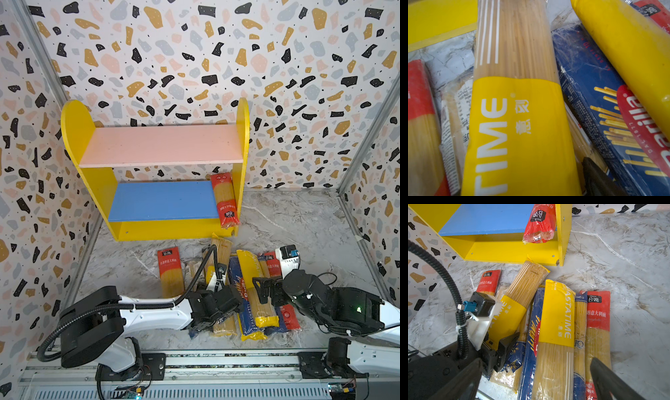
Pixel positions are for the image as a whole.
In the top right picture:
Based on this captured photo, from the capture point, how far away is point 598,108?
0.332 feet

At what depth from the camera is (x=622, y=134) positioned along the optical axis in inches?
3.60

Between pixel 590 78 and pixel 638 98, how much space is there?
0.134 ft

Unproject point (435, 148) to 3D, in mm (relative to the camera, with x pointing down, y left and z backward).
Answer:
(60, 131, -139)

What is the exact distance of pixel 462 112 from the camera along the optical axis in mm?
135

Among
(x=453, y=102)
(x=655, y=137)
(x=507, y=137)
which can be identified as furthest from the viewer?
(x=453, y=102)

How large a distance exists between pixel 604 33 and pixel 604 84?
0.134 ft

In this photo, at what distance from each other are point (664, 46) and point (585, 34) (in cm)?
6.7

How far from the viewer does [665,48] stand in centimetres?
8.6

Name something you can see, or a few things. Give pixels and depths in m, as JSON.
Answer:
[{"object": "blue Barilla pack", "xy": [598, 101], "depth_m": 0.102}, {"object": "tilted yellow-banded pack", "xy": [519, 118], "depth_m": 0.068}]

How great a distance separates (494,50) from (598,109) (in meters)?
0.101

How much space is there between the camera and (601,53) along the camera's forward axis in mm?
113

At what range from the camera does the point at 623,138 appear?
91 millimetres

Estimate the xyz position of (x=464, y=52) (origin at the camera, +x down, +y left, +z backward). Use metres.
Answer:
(-0.081, 0.140, -0.214)

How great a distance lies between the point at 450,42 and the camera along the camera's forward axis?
0.225m

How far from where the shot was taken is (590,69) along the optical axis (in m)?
0.109

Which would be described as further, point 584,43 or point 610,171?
point 584,43

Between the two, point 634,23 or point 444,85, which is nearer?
point 634,23
